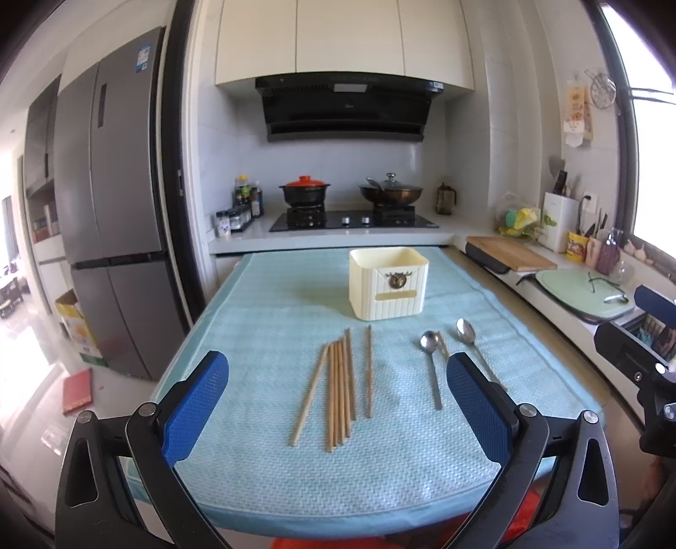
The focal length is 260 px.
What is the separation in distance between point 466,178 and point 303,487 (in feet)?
4.818

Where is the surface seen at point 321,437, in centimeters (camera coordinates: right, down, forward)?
(-1.9, 21.3, 30.6)

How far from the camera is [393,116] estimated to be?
1.182m

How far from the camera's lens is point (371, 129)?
126.5 centimetres

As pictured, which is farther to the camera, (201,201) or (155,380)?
(155,380)

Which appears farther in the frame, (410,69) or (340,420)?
(410,69)

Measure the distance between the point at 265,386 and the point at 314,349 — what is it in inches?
5.02

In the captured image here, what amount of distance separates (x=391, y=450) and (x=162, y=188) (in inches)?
42.03

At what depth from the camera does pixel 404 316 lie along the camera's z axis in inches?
22.80

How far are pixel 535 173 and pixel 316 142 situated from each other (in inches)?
46.38

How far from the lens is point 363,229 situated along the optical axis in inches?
42.05

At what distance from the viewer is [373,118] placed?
1.193 m

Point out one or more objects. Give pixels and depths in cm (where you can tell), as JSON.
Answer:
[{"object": "grey fridge", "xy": [110, 211]}, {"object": "blue table mat", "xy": [262, 321], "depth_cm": 57.6}, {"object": "cream utensil box", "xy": [388, 283], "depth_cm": 53.5}]

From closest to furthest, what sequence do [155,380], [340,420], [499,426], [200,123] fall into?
[499,426] < [340,420] < [200,123] < [155,380]

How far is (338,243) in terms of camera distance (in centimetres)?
101.1

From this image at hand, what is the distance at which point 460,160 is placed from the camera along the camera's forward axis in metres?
1.247

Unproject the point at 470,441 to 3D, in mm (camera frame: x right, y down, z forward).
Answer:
(186, 222, 274)

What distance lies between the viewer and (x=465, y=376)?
9.0 centimetres
